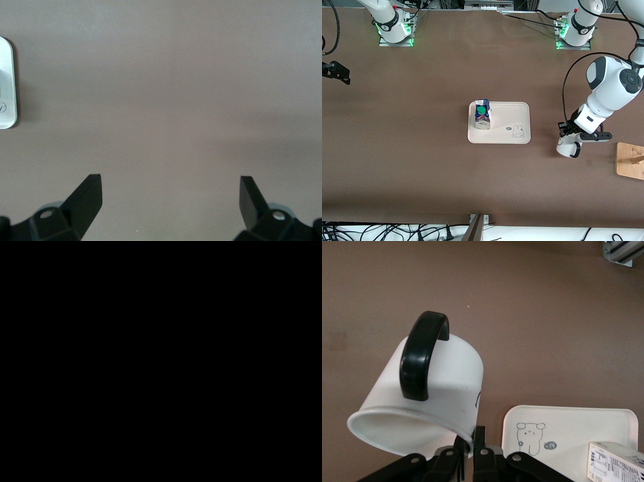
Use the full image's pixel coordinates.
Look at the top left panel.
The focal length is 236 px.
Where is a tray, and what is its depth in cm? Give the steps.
Location: (6, 89)
Edges: (4, 39), (4, 128)
Span in pixels = 128 - 39 = 89 px
Real span ≈ 21.2 cm
Depth = focal length * real span / span in pixels = 236 * 21.2 / 89 = 56.2 cm
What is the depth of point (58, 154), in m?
0.58
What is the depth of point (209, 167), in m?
0.58
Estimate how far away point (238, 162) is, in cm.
58.1
